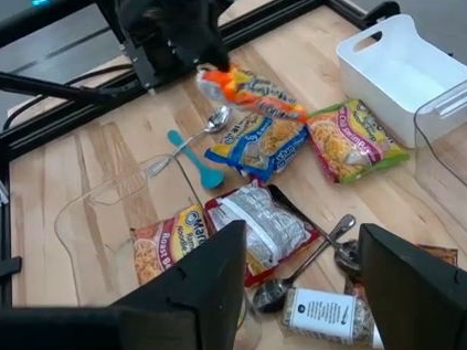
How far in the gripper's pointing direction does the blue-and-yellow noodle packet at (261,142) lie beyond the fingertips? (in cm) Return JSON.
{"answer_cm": 40.9}
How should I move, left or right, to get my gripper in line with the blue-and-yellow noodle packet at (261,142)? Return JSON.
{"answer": "left"}
